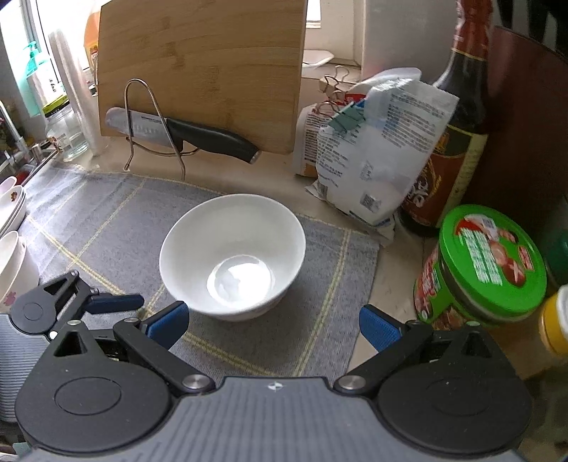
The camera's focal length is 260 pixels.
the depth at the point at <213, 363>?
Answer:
about 0.192 meters
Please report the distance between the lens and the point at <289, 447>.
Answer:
about 0.036 meters
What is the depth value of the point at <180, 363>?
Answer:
about 0.062 meters
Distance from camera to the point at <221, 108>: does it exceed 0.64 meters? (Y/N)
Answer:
N
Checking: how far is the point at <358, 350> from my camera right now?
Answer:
about 0.190 meters
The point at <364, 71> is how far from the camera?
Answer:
about 0.254 meters
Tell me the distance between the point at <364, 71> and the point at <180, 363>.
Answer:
about 0.331 meters
